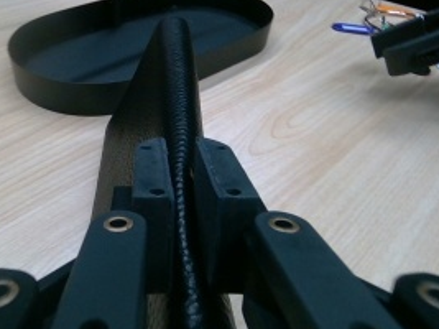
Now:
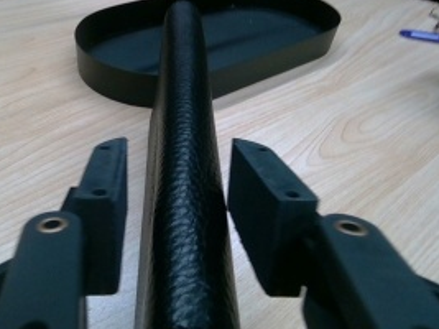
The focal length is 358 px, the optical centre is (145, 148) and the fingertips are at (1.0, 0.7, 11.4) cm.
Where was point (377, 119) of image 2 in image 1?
[305, 113]
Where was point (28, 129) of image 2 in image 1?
out of view
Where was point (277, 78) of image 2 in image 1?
[213, 77]
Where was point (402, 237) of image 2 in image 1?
[320, 226]
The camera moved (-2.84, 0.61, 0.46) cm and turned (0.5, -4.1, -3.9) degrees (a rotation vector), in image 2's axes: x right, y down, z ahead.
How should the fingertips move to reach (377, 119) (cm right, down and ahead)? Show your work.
Same point in image 1: (305, 113)
Lens distortion: small
Corrected for the turn = (305, 113) rotated by (-0.5, 4.1, 3.9) degrees = (339, 127)
Shift in x = 339 - 377 = -38 px
Pixels from centre = 339 - 145 = 194 px
Depth = (focal length * move right - pixels from centre * move ahead) / shift = (358 * (-2.84) - 194 * 0.46) / (-38) = (-1016.72 - 89.24) / (-38) = -1105.96 / (-38) = 29.1 cm
Right of the camera: about 19.0 cm
Down from the camera: about -2.4 cm
Offset = (right, down, depth) - fingertips = (19.0, -2.4, 29.1) - (1.0, 0.7, 11.4) = (18.0, -3.1, 17.7) cm
Between the fingers? no
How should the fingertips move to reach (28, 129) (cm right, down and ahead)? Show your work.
Same point in image 1: out of view, so can't triangulate
Estimated depth: about 25.9 cm
Right of the camera = (x - centre x) * depth / focal length = (28 - 145) * 25.9 / 358 = -8.5 cm
Down from the camera = (y - centre y) * depth / focal length = (129 - 148) * 25.9 / 358 = -1.4 cm
Offset = (right, down, depth) - fingertips = (-8.5, -1.4, 25.9) - (1.0, 0.7, 11.4) = (-9.5, -2.1, 14.5) cm
Between the fingers? no
